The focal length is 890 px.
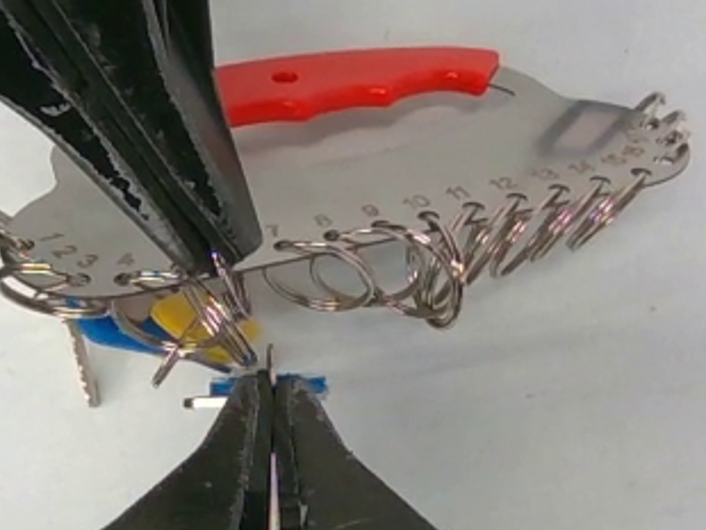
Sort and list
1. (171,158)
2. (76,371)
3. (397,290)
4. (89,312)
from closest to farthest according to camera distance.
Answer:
(171,158) < (89,312) < (397,290) < (76,371)

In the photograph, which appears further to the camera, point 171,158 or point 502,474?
point 502,474

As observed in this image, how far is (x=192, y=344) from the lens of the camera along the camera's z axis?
17.4 centimetres

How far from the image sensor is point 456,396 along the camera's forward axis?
23.8cm

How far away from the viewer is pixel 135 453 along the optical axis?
0.23 metres

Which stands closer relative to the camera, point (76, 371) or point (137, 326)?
point (137, 326)

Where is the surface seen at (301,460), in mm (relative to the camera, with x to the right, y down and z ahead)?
(-6, 23, 103)

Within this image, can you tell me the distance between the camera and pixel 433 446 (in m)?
0.24

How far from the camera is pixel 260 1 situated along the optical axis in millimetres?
248

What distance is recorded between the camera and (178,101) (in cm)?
12.1

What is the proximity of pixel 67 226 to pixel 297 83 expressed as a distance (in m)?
0.08

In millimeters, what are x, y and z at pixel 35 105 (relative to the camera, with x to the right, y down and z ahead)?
(-41, -21, 113)

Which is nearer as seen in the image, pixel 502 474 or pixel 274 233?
pixel 274 233

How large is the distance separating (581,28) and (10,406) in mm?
187

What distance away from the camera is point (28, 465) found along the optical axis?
0.739 feet

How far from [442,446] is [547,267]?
0.06 metres

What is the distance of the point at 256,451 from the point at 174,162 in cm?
4.5

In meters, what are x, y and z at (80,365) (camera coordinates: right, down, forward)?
(-0.071, 0.026, 0.228)

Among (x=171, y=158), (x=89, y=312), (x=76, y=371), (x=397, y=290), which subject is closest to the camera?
(x=171, y=158)

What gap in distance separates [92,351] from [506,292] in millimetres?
112

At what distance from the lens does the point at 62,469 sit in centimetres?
22.6

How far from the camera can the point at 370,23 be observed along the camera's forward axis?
250 mm

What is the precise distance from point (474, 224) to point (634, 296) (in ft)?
0.28
